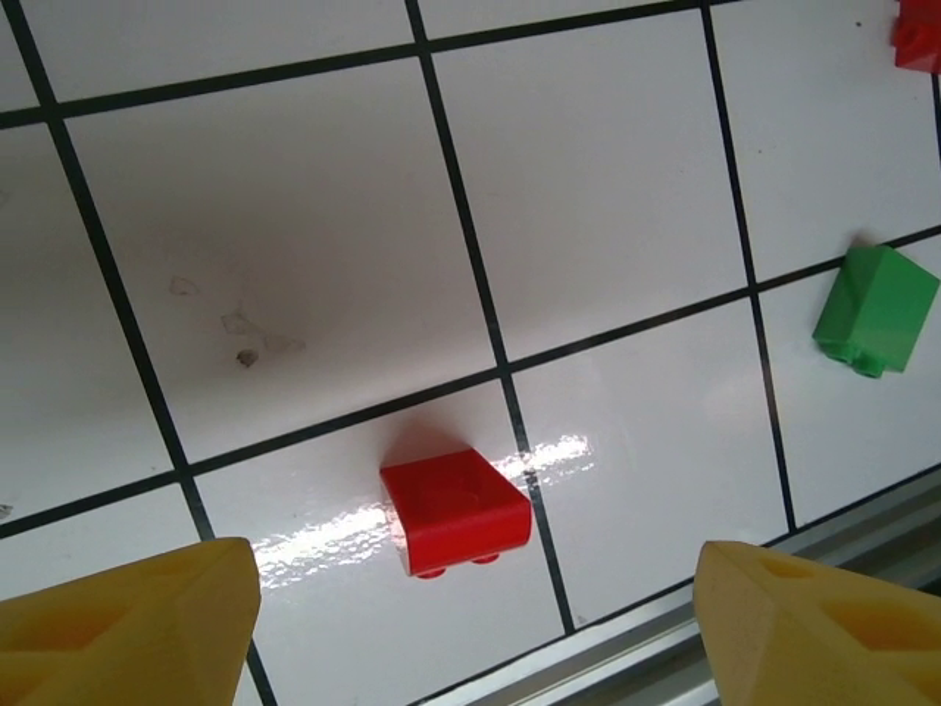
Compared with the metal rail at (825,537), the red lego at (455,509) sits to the left in the photo.
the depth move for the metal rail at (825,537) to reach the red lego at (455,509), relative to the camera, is closer
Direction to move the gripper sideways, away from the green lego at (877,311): left.
